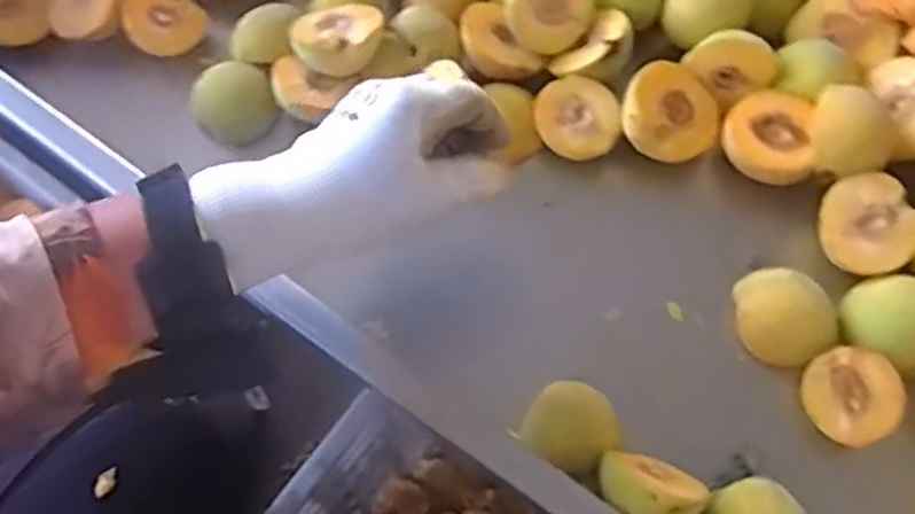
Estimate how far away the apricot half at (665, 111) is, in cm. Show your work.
Edges: (669, 60), (669, 163)
Physical size ≈ 6.9 cm
Size in the image = 163 − 60 = 103 px
Focal length ≈ 830 px
Depth = focal length × physical size / size in the image = 830 × 6.9 / 103 = 55.6 cm
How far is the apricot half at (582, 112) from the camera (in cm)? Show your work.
Edges: (533, 118), (620, 118)
Physical size ≈ 5.9 cm
Size in the image = 620 − 533 = 87 px
Depth = focal length × physical size / size in the image = 830 × 5.9 / 87 = 56.3 cm
